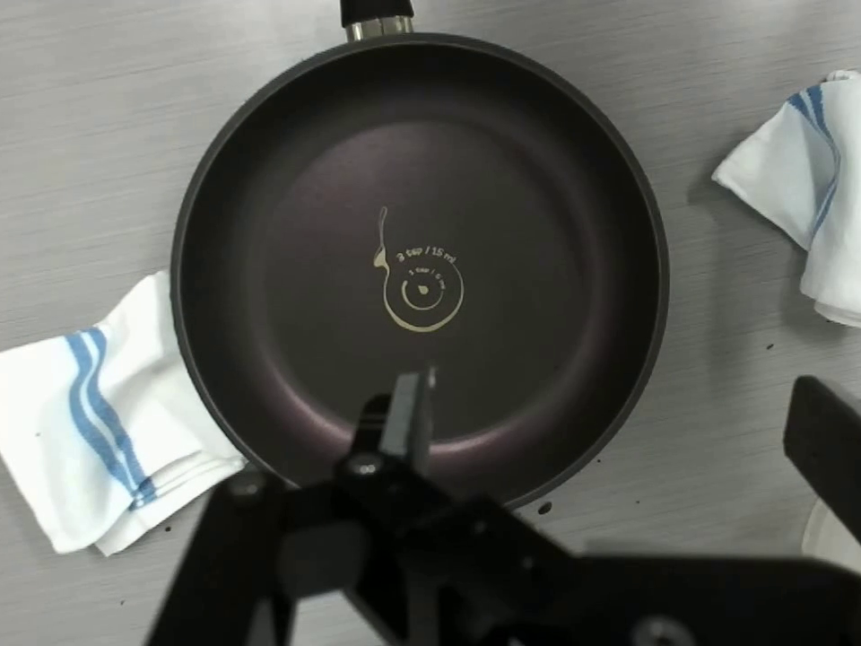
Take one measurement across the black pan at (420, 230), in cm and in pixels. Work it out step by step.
Physical size ≈ 31.7 cm
Edge pixels: (174, 243), (666, 284)
Size in the image = √((666 − 174)² + (284 − 243)²) = 494 px
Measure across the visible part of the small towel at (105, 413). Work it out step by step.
Physical size ≈ 15.0 cm
Edge pixels: (67, 334), (158, 522)
Size in the image = √((158 − 67)² + (522 − 334)²) = 209 px
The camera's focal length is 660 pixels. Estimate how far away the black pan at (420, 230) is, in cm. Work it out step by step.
Depth = focal length × physical size / size in the image = 660 × 31.7 / 494 = 42.4 cm
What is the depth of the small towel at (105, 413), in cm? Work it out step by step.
Depth = focal length × physical size / size in the image = 660 × 15.0 / 209 = 47.4 cm
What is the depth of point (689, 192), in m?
0.472
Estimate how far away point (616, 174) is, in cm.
42.8
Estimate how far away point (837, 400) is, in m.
0.144
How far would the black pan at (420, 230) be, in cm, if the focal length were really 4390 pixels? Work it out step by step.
Depth = focal length × physical size / size in the image = 4390 × 31.7 / 494 = 281.7 cm
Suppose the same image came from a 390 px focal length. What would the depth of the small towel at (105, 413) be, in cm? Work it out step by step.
Depth = focal length × physical size / size in the image = 390 × 15.0 / 209 = 28.0 cm
